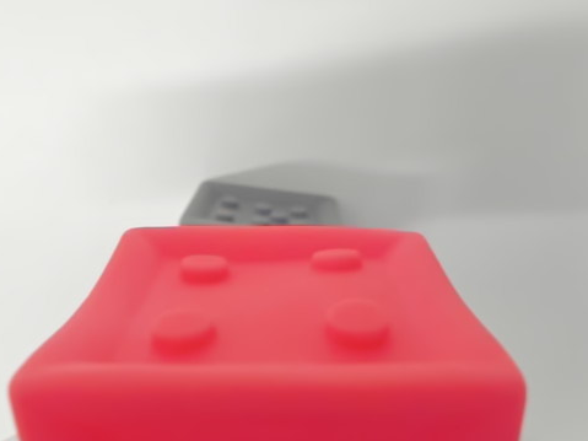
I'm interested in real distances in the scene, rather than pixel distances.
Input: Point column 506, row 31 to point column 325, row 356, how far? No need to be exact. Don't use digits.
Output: One hundred ninety-one millimetres.
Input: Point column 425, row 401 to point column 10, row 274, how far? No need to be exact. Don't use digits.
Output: Two hundred twenty-six millimetres.
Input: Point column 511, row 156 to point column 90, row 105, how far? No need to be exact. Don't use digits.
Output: One hundred sixty-one millimetres.
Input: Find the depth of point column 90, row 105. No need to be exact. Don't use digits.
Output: Two hundred thirty-five millimetres.
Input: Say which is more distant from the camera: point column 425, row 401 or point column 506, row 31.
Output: Point column 506, row 31.
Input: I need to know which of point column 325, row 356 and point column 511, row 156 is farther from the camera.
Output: Point column 511, row 156.
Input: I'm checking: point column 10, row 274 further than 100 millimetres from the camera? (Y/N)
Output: Y.
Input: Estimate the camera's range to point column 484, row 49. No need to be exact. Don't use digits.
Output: Two hundred twenty-nine millimetres.
